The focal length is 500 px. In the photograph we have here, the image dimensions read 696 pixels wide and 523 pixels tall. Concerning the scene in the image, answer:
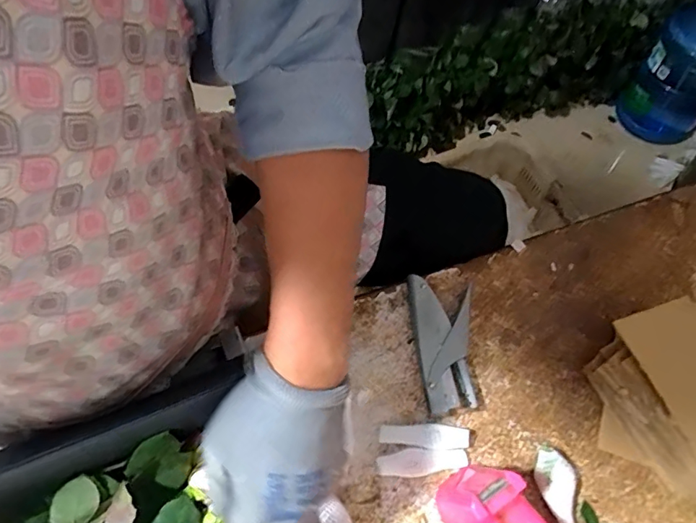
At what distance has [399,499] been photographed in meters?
0.482

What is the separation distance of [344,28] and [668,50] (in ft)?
4.964

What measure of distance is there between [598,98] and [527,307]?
1.389 meters

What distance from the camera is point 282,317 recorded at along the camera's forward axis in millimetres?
318

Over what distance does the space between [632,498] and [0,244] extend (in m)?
0.549

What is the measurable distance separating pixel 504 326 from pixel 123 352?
0.393 meters

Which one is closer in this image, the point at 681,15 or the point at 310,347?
the point at 310,347

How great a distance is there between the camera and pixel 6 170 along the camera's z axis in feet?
0.623

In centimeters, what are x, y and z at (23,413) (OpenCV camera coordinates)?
(-23.5, 11.0, 36.3)

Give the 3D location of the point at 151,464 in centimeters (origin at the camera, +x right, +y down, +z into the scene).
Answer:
(-15.3, 15.8, 39.1)

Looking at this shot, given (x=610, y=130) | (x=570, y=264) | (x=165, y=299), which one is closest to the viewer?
(x=165, y=299)

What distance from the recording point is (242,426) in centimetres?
32.6

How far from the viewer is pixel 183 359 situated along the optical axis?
44.1 centimetres

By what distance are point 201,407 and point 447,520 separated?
26.3 cm

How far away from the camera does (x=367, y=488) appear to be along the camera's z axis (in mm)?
487

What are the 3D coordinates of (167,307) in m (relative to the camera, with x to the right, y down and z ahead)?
(-0.130, 0.033, 0.361)

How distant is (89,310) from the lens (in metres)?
0.285

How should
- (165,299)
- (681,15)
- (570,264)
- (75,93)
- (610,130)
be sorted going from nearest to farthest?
(75,93) → (165,299) → (570,264) → (681,15) → (610,130)

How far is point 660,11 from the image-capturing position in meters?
1.408

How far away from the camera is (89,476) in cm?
37.9

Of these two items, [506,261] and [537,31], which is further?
[537,31]

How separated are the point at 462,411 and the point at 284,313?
28.2cm
